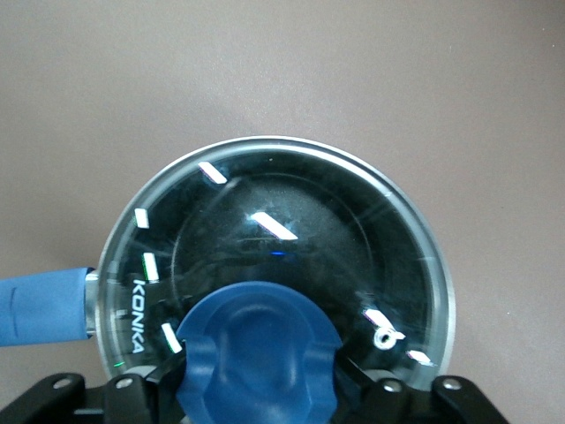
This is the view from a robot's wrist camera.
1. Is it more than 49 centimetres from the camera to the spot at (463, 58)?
no
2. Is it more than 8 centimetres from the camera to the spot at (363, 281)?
yes
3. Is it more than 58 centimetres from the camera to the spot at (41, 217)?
no
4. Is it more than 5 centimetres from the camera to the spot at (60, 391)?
yes
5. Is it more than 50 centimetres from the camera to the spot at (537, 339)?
no
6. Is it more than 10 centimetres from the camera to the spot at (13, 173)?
yes
